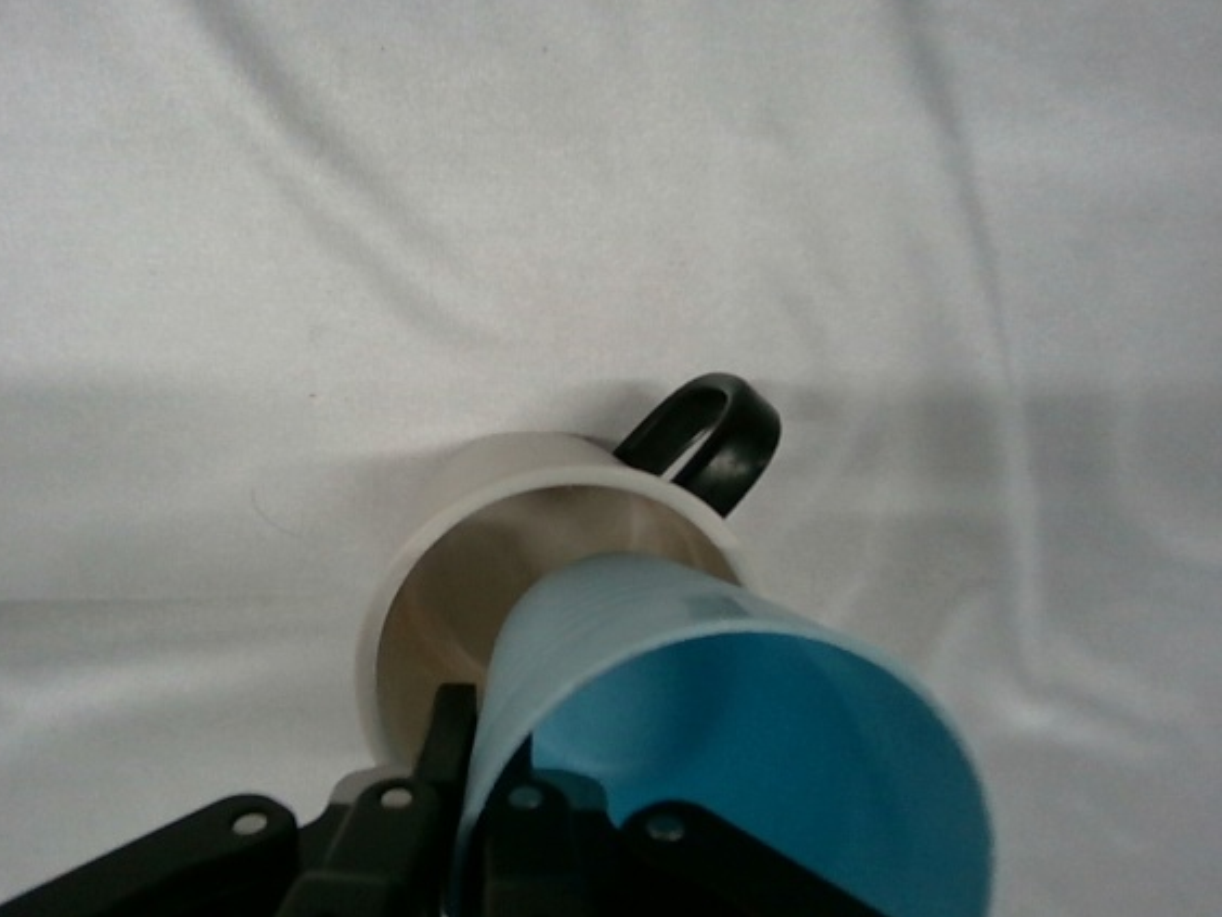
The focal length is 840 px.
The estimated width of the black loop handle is 0.031 m.
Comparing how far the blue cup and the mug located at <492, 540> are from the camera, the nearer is the blue cup.
